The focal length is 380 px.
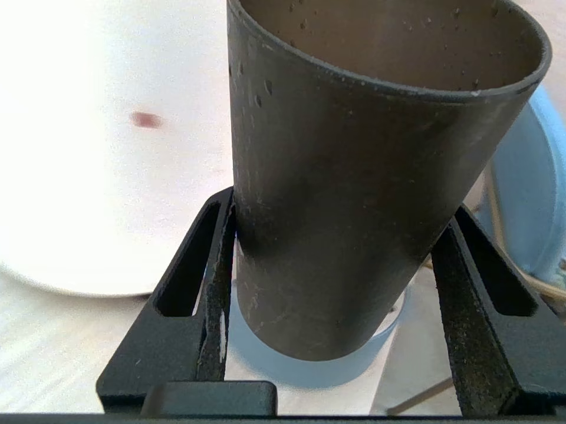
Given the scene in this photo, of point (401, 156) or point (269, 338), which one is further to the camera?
point (269, 338)

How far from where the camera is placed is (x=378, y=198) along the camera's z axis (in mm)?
85

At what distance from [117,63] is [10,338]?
0.595ft

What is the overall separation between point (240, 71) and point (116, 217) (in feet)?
0.41

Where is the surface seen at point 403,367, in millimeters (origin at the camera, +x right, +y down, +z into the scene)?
(360, 464, 1123)

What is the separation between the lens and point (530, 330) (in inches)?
3.29

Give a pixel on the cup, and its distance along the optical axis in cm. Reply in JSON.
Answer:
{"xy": [363, 194], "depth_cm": 8.5}

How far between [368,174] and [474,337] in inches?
1.99

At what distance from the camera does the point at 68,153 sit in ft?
0.53

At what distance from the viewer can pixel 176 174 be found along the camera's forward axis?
0.18 m

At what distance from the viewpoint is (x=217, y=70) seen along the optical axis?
15.5 centimetres

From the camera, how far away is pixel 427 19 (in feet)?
0.40

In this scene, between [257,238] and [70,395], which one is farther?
[70,395]

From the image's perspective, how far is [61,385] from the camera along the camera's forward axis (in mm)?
209

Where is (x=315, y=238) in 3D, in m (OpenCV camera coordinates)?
(0.008, 0.007, 0.100)

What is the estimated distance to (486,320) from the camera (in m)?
0.09

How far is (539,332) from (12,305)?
0.28 meters

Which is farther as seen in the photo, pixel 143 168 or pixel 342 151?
pixel 143 168
